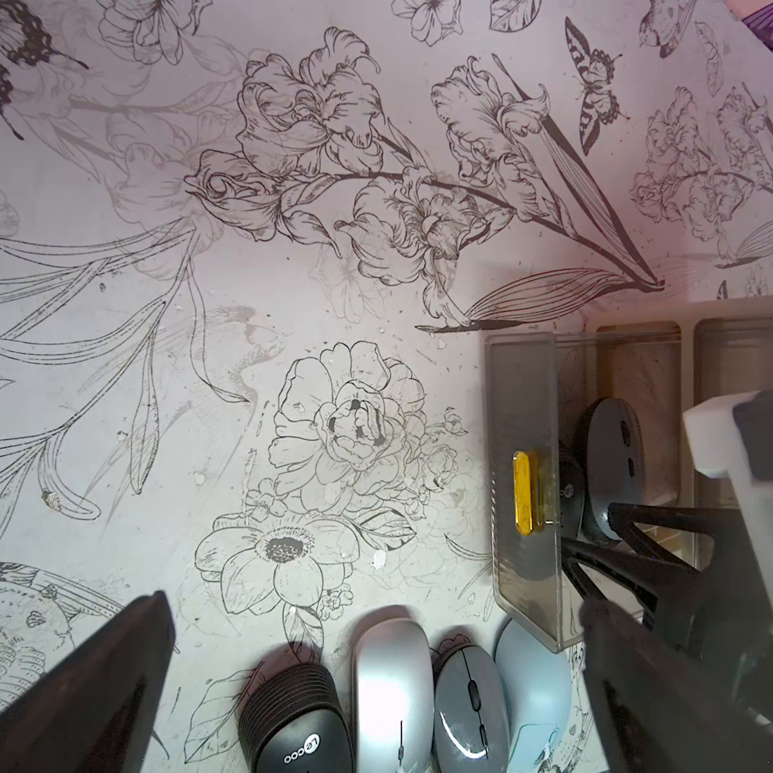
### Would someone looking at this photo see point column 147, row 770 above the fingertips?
No.

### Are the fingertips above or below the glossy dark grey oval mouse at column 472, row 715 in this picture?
The fingertips appear above the glossy dark grey oval mouse at column 472, row 715 in the picture.

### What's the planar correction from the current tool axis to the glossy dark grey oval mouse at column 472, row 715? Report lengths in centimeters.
You'd move 6.5 centimeters right and 24.0 centimeters down.

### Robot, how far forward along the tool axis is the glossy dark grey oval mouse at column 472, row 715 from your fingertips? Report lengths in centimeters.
Close to 10.6 centimeters.

